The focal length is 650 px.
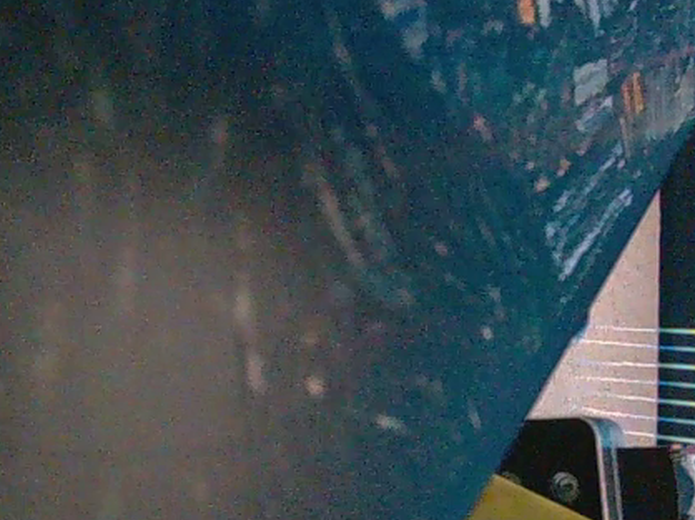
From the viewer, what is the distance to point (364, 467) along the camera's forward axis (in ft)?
0.157

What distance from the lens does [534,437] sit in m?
0.204

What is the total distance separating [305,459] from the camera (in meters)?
0.043

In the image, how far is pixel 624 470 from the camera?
0.192 m

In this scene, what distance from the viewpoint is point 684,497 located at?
0.624ft

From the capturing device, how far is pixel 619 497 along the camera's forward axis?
0.189 m

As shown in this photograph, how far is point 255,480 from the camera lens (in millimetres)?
41
